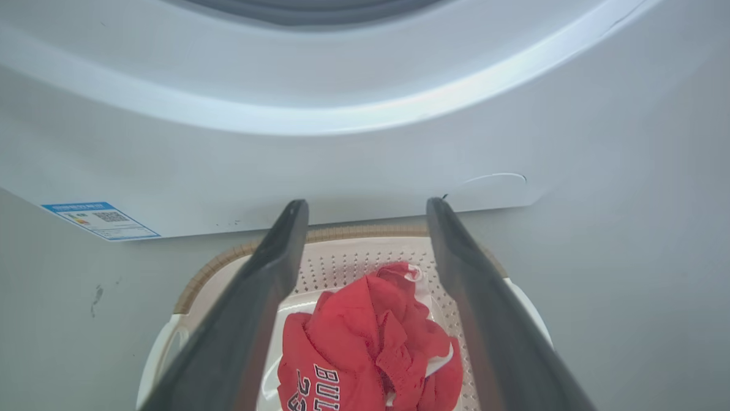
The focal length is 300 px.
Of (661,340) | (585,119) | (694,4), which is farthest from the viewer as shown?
(661,340)

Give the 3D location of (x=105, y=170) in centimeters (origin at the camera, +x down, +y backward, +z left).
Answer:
(-3.1, -26.6, 23.1)

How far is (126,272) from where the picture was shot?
0.424 metres

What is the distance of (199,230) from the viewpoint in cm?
40.8

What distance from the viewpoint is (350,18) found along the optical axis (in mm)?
182

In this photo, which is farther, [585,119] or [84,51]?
[585,119]

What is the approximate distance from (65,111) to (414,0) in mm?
245

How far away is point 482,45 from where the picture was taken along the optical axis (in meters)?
0.208

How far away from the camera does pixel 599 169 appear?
0.532 meters

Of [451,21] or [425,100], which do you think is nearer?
[451,21]

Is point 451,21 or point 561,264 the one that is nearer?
point 451,21

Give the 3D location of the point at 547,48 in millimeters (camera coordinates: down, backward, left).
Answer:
(-112, -205, -130)

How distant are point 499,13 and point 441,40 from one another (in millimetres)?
40

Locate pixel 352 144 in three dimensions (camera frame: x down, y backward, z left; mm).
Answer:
(-54, -268, 12)

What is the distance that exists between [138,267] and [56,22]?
35.5 centimetres

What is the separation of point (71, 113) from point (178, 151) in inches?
2.80

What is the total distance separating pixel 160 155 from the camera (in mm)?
254

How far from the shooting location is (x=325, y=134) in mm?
252

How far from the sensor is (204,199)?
33.2 cm

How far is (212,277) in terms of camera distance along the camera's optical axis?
28.4cm

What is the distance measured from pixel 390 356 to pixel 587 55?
29.4 cm

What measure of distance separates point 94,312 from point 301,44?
452 mm

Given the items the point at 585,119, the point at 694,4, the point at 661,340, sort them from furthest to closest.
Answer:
1. the point at 661,340
2. the point at 585,119
3. the point at 694,4
